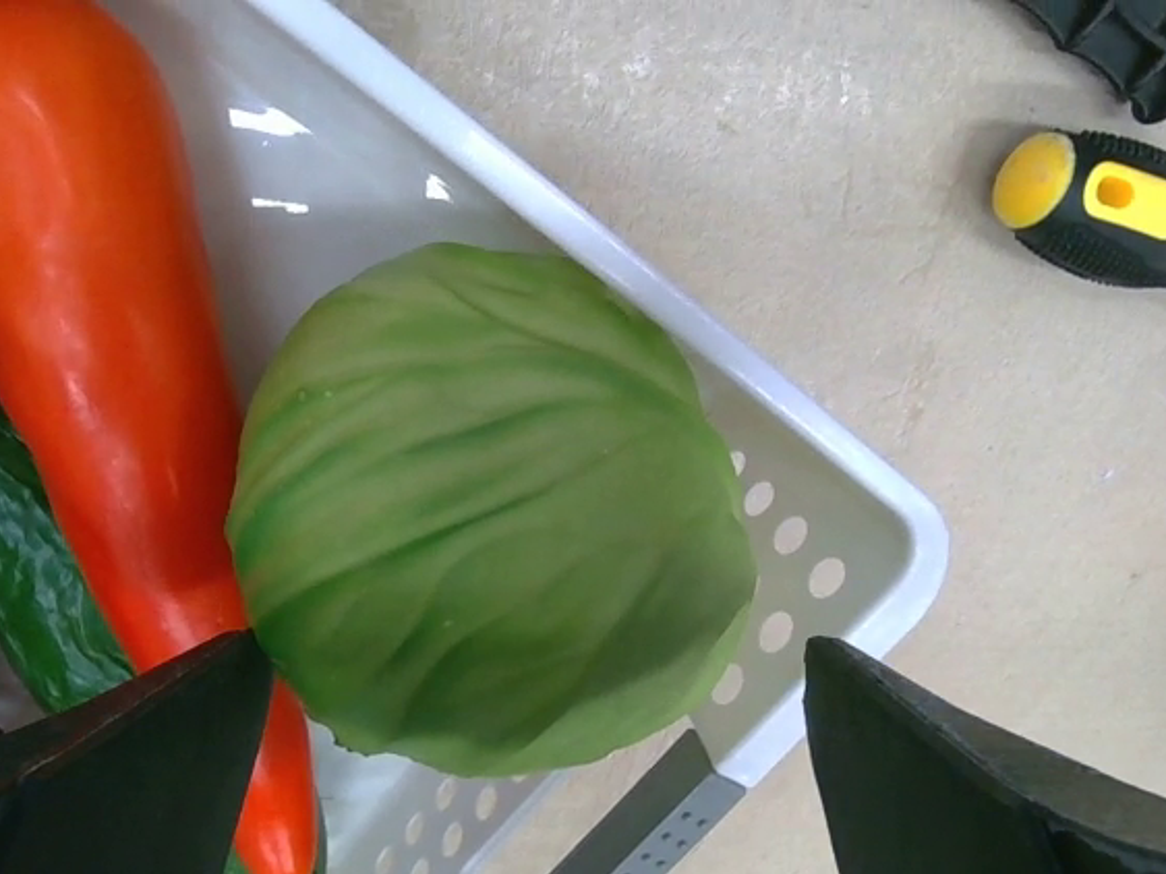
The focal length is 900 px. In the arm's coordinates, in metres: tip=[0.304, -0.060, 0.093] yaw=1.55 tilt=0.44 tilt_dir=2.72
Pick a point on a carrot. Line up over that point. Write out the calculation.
Carrot: at (27, 102)
Spot straight below the gripper: (535, 648)
Gap right in the image ≈ -0.070 m
Gap up in the image ≈ 0.082 m
Image right, in the arm's axes = (cos(yaw), sin(yaw)) = (cos(1.55), sin(1.55)) = (0.021, 1.000)
Image up, in the arm's axes = (-sin(yaw), cos(yaw)) = (-1.000, 0.021)
Move = gap right × image right + gap up × image up = -0.070 × (0.021, 1.000) + 0.082 × (-1.000, 0.021) = (-0.083, -0.068) m
Target = tip + move = (0.304, -0.060) + (-0.083, -0.068) = (0.221, -0.128) m
Distance to move = √((-0.083)² + (-0.068)²) = 0.107 m
Lined up before moving (within 0.02 m)? 0.107 ≥ 0.02, so no
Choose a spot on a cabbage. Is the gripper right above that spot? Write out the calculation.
Cabbage: at (491, 543)
Spot straight below the gripper: (535, 648)
Gap right in the image ≈ -0.008 m
Gap up in the image ≈ 0.026 m
Image right, in the arm's axes = (cos(yaw), sin(yaw)) = (cos(1.55), sin(1.55)) = (0.021, 1.000)
Image up, in the arm's axes = (-sin(yaw), cos(yaw)) = (-1.000, 0.021)
Move = gap right × image right + gap up × image up = -0.008 × (0.021, 1.000) + 0.026 × (-1.000, 0.021) = (-0.026, -0.007) m
Target = tip + move = (0.304, -0.060) + (-0.026, -0.007) = (0.278, -0.067) m
Distance to move = √((-0.026)² + (-0.007)²) = 0.027 m
Lined up (within 0.02 m)? 0.027 ≥ 0.02, so no
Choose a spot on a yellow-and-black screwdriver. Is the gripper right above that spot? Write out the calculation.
Yellow-and-black screwdriver: at (1106, 206)
Spot straight below the gripper: (535, 648)
Gap right in the image ≈ 0.132 m
Gap up in the image ≈ 0.063 m
Image right, in the arm's axes = (cos(yaw), sin(yaw)) = (cos(1.55), sin(1.55)) = (0.021, 1.000)
Image up, in the arm's axes = (-sin(yaw), cos(yaw)) = (-1.000, 0.021)
Move = gap right × image right + gap up × image up = 0.132 × (0.021, 1.000) + 0.063 × (-1.000, 0.021) = (-0.060, 0.133) m
Target = tip + move = (0.304, -0.060) + (-0.060, 0.133) = (0.244, 0.073) m
Distance to move = √((-0.060)² + 0.133²) = 0.146 m
Lined up (within 0.02 m)? 0.146 ≥ 0.02, so no
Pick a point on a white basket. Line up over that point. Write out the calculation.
White basket: at (351, 170)
Spot straight below the gripper: (535, 648)
Gap right in the image ≈ -0.026 m
Gap up in the image ≈ 0.067 m
Image right, in the arm's axes = (cos(yaw), sin(yaw)) = (cos(1.55), sin(1.55)) = (0.021, 1.000)
Image up, in the arm's axes = (-sin(yaw), cos(yaw)) = (-1.000, 0.021)
Move = gap right × image right + gap up × image up = -0.026 × (0.021, 1.000) + 0.067 × (-1.000, 0.021) = (-0.068, -0.025) m
Target = tip + move = (0.304, -0.060) + (-0.068, -0.025) = (0.236, -0.085) m
Distance to move = √((-0.068)² + (-0.025)²) = 0.072 m
Lined up before moving (within 0.02 m)? 0.072 ≥ 0.02, so no
